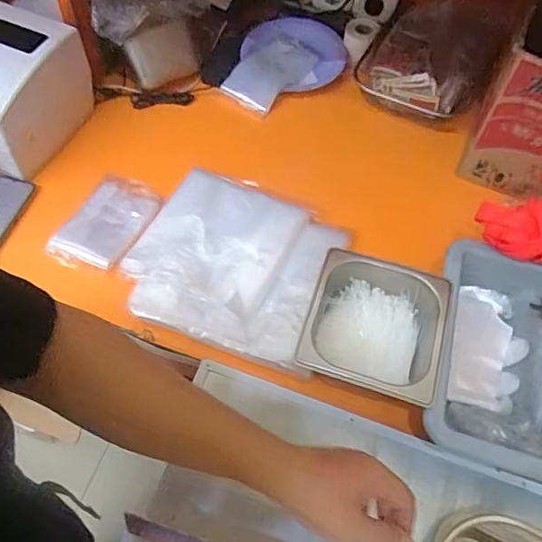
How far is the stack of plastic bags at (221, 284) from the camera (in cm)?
76.0
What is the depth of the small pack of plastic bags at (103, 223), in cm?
80.2
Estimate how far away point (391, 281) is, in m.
0.629
